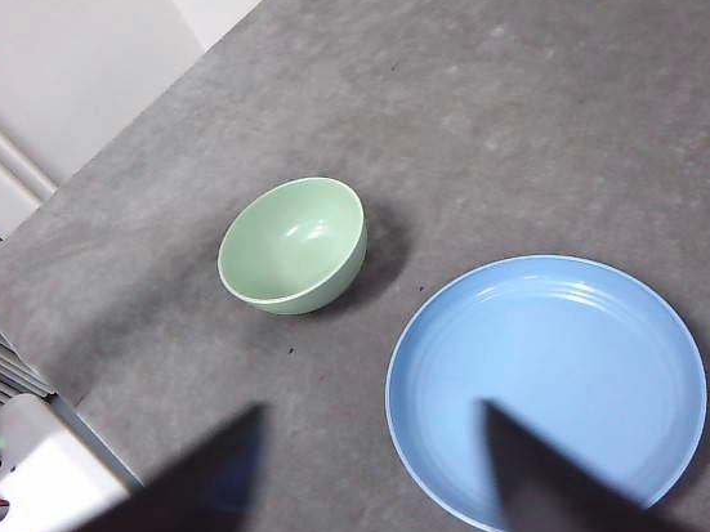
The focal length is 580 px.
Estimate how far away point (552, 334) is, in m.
0.415
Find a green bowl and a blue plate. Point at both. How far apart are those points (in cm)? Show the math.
Green bowl: pixel (291, 251), depth: about 55.8 cm
Blue plate: pixel (563, 339), depth: about 41.0 cm
Gap across the image: about 22.3 cm
Depth gap = 55.8 - 41.0 = 14.8 cm
Distance = sqrt(gap across the image^2 + depth gap^2) = sqrt(22.3^2 + 14.8^2) = 26.8 cm
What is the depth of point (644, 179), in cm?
47.0
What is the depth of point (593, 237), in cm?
45.5
